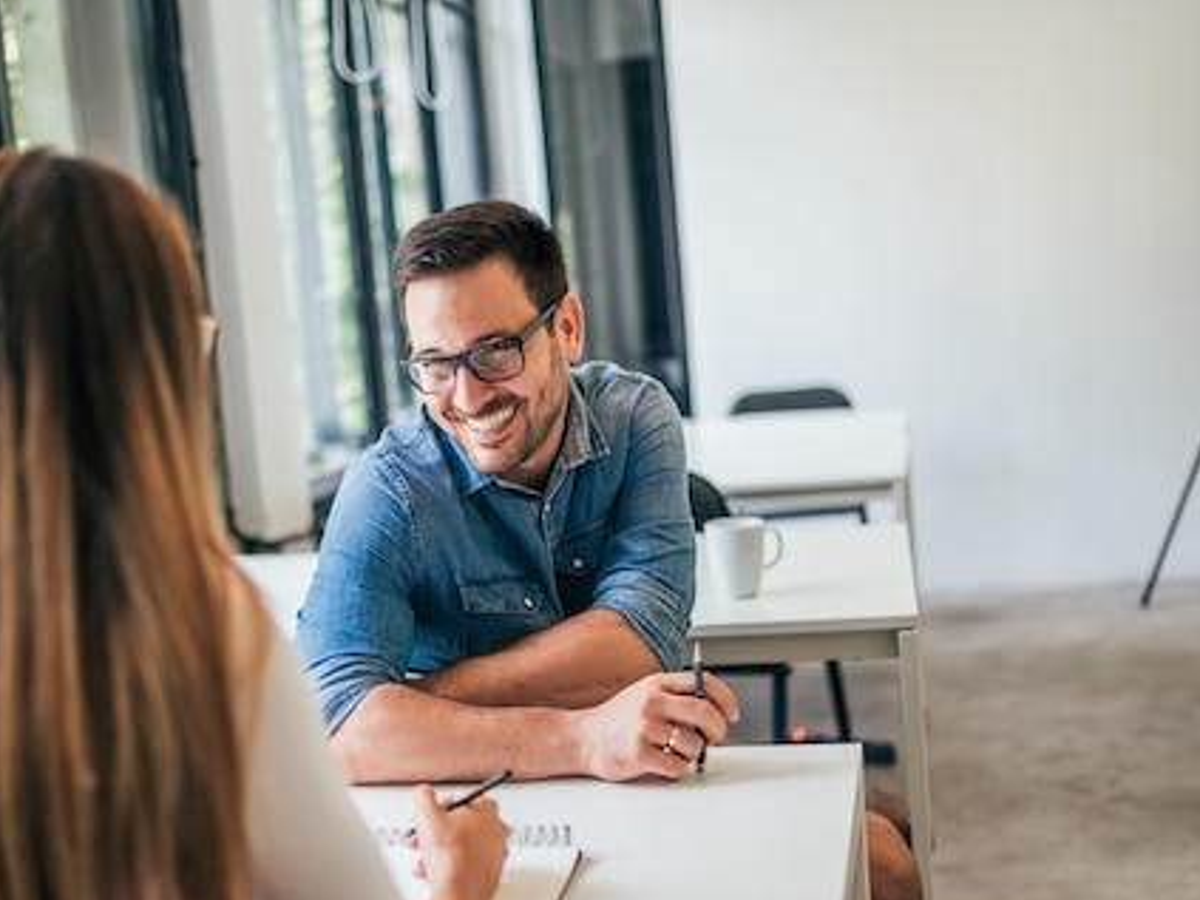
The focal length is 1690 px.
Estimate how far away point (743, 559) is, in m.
2.588
